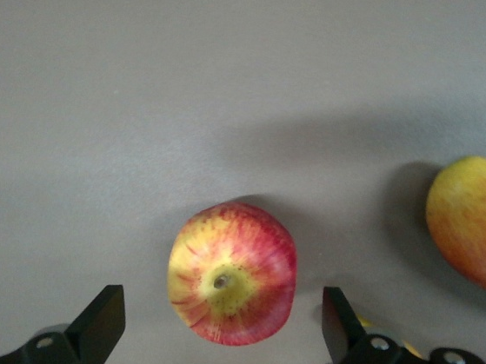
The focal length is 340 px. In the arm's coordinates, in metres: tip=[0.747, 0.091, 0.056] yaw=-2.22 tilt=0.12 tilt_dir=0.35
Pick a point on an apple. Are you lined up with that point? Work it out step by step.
Apple: pixel (231, 274)
Going straight down, the gripper lands at: (223, 304)
Gap right in the picture ~ 0.004 m
Gap up in the picture ~ 0.015 m
Picture right, in the arm's axes = (cos(yaw), sin(yaw)) = (cos(-2.22), sin(-2.22)) = (-0.605, -0.797)
Picture up, in the arm's axes = (-sin(yaw), cos(yaw)) = (0.797, -0.605)
Move = gap right * picture right + gap up * picture up = 0.004 * (-0.605, -0.797) + 0.015 * (0.797, -0.605) = (0.010, -0.012) m
New position = tip + move = (0.747, 0.091) + (0.010, -0.012) = (0.757, 0.079) m
Distance to move = sqrt(0.010**2 + (-0.012)**2) = 0.016 m
Lined up (within 0.02 m)? 0.016 < 0.02, so yes
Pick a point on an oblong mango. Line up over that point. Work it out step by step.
Oblong mango: pixel (476, 226)
Going straight down, the gripper lands at: (223, 304)
Gap right in the picture ~ 0.122 m
Gap up in the picture ~ 0.036 m
Picture right, in the arm's axes = (cos(yaw), sin(yaw)) = (cos(-2.22), sin(-2.22)) = (-0.605, -0.797)
Picture up, in the arm's axes = (-sin(yaw), cos(yaw)) = (0.797, -0.605)
Move = gap right * picture right + gap up * picture up = 0.122 * (-0.605, -0.797) + 0.036 * (0.797, -0.605) = (-0.045, -0.119) m
New position = tip + move = (0.747, 0.091) + (-0.045, -0.119) = (0.702, -0.028) m
Distance to move = sqrt((-0.045)**2 + (-0.119)**2) = 0.127 m
Lined up before moving (within 0.02 m)? 0.127 >= 0.02, so no
